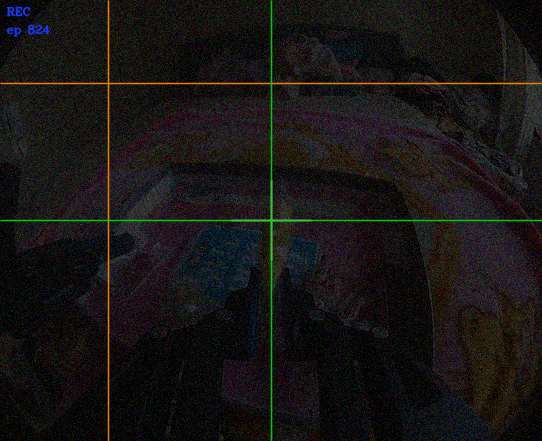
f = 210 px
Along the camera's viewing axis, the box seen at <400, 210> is 180 millimeters out.
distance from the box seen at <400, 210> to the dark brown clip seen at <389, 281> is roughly 83 millimeters
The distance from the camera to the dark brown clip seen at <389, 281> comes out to 135 millimeters.
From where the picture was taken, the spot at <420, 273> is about 122 millimeters away.
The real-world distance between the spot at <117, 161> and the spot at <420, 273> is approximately 644 millimeters.
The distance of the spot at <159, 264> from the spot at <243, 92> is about 1170 millimeters.
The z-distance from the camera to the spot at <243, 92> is 1036 millimeters.
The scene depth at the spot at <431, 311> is 94 millimeters.
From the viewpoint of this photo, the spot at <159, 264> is 182 millimeters away.
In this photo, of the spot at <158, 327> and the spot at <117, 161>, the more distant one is the spot at <117, 161>.
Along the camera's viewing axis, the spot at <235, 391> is 102 millimeters out.
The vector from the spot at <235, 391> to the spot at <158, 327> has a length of 82 millimeters.
